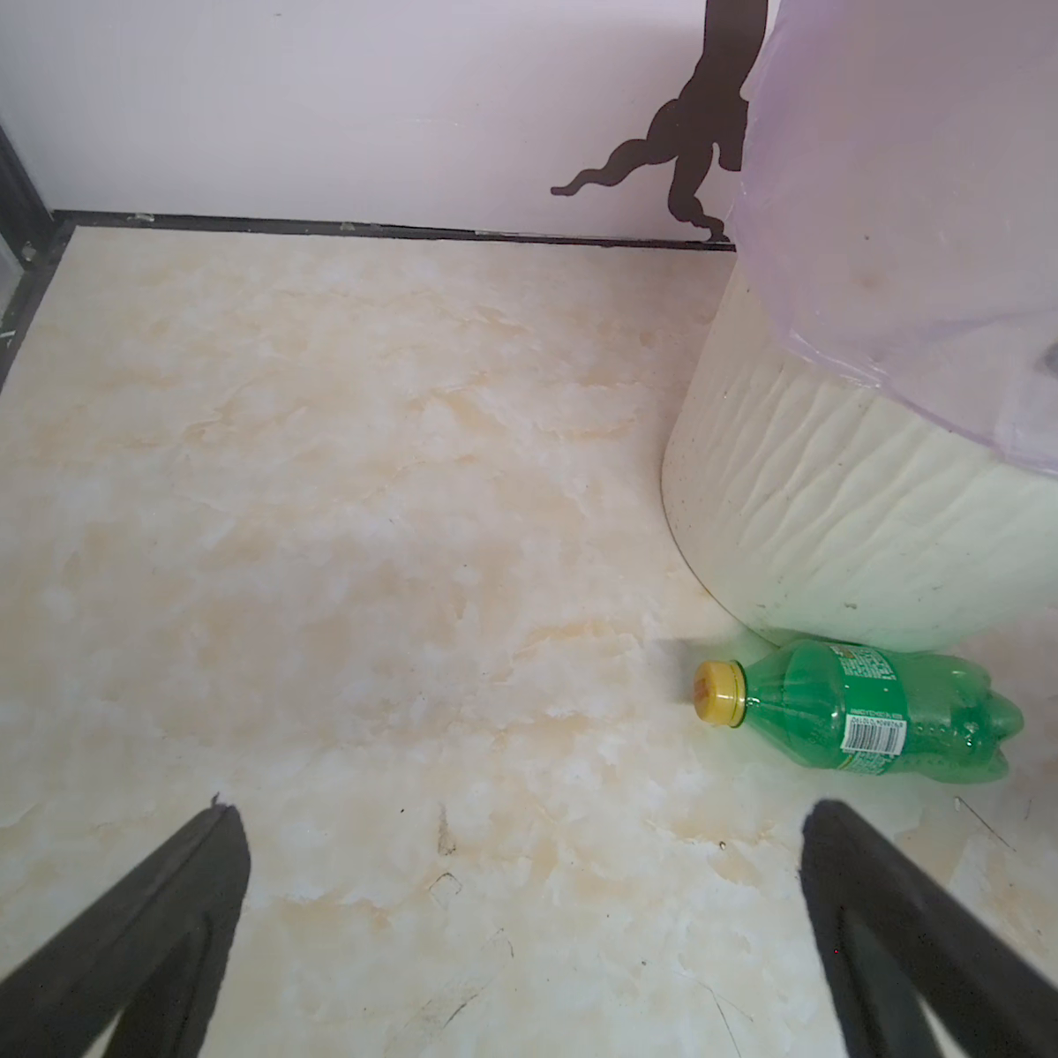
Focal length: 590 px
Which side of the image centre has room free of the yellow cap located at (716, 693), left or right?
left

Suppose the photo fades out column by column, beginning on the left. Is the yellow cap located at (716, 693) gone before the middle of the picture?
no

